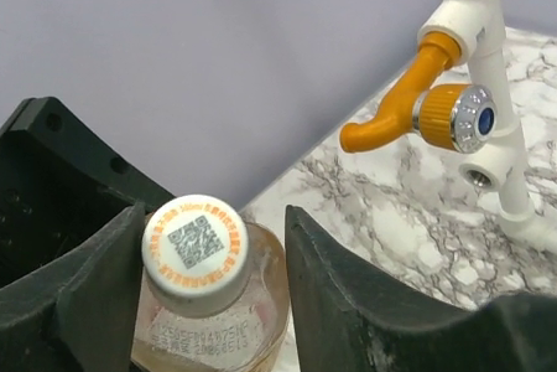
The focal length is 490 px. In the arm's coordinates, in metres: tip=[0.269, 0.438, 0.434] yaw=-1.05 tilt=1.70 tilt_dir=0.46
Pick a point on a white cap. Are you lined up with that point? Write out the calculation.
White cap: pixel (194, 248)
Going straight down, the gripper lands at: (216, 219)
Error right in the picture: about -0.005 m
Error up in the picture: about -0.011 m
Picture right, in the arm's axes = (cos(yaw), sin(yaw)) = (cos(-1.05), sin(-1.05)) = (0.498, -0.867)
Picture up, in the arm's axes = (-sin(yaw), cos(yaw)) = (0.867, 0.498)
Move = error right * picture right + error up * picture up = -0.005 * (0.498, -0.867) + (-0.011) * (0.867, 0.498) = (-0.012, -0.001) m
Target = tip + move = (0.269, 0.438) + (-0.012, -0.001) = (0.257, 0.437) m
Length of the move = sqrt((-0.012)^2 + (-0.001)^2) = 0.012 m
Lined up (within 0.02 m)? 0.012 < 0.02, so yes
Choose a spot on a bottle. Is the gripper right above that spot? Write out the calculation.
Bottle: pixel (213, 306)
Going straight down, the gripper lands at: (216, 219)
Error right in the picture: about -0.005 m
Error up in the picture: about -0.023 m
Picture right, in the arm's axes = (cos(yaw), sin(yaw)) = (cos(-1.05), sin(-1.05)) = (0.498, -0.867)
Picture up, in the arm's axes = (-sin(yaw), cos(yaw)) = (0.867, 0.498)
Move = error right * picture right + error up * picture up = -0.005 * (0.498, -0.867) + (-0.023) * (0.867, 0.498) = (-0.022, -0.007) m
Target = tip + move = (0.269, 0.438) + (-0.022, -0.007) = (0.247, 0.431) m
Length of the move = sqrt((-0.022)^2 + (-0.007)^2) = 0.023 m
Lined up (within 0.02 m)? 0.023 >= 0.02, so no
